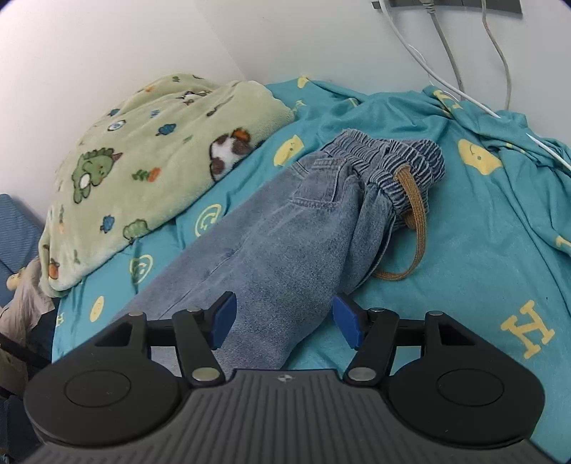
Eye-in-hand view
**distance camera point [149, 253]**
46.3 cm.

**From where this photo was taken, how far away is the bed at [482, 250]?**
18.3 cm.

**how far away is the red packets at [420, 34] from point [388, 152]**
The camera can't see the red packets from here.

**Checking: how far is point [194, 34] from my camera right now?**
84.4 cm.

